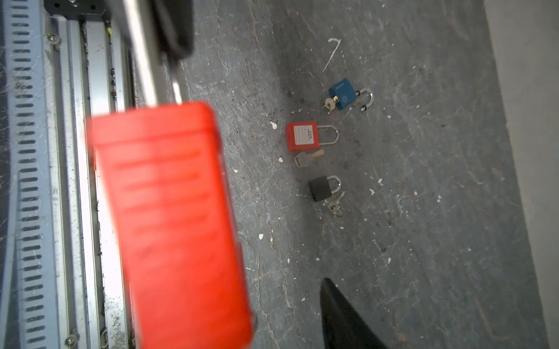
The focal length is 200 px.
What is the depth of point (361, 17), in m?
0.362
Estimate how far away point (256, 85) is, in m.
0.310
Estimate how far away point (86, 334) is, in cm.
23.9
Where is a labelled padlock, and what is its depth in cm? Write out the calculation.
Location: (321, 189)
Endpoints: (322, 176), (329, 197)
Size in the image = sqrt((329 - 322)^2 + (197 - 176)^2) = 22 px
Real size ≈ 3.3 cm
Depth = focal length * real size / size in the image = 200 * 3.3 / 22 = 30.0 cm
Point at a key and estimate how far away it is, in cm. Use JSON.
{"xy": [303, 159], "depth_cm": 31.4}
